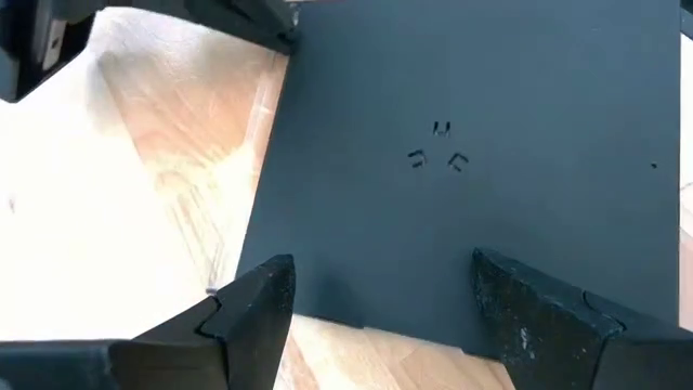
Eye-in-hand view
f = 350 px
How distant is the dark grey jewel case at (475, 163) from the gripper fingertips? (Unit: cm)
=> It's 4.8 centimetres.
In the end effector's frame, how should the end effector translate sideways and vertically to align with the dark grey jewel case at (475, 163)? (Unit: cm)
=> Go 3.4 centimetres to the right and 2.6 centimetres up.
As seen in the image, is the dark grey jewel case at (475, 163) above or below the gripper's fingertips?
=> In the image, the dark grey jewel case at (475, 163) is above the gripper's fingertips.
